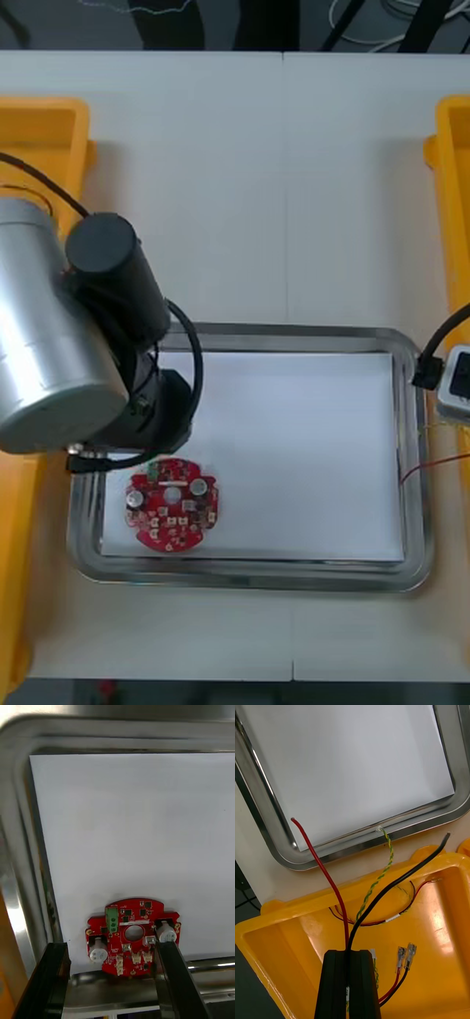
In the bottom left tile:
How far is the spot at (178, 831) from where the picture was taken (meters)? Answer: 0.150 m
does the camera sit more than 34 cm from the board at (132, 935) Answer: no
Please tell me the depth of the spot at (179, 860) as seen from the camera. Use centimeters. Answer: 16.0 cm
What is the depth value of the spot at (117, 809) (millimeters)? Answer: 138 mm
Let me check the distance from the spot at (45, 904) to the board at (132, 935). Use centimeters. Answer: 8.7 cm
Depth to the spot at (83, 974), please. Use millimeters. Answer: 206 mm
